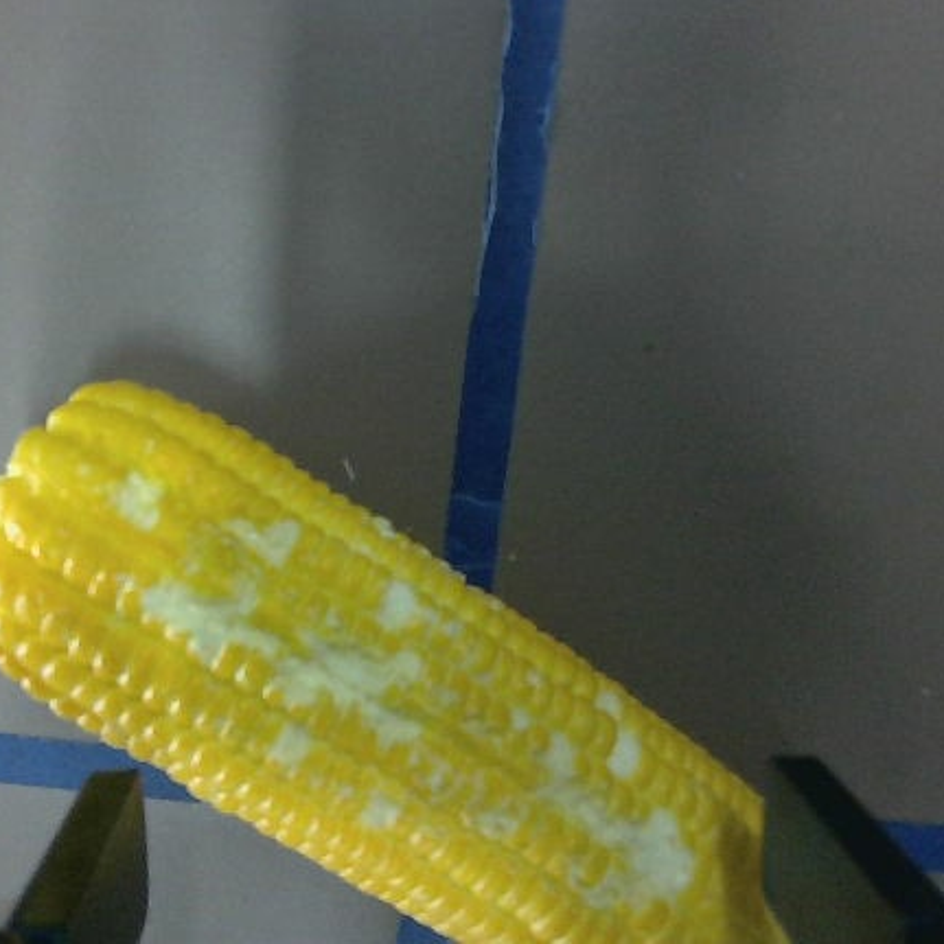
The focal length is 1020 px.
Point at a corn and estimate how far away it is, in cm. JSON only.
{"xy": [362, 706], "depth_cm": 14.6}
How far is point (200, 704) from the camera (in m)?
0.144
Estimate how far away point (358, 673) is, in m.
0.147
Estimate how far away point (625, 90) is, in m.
0.181
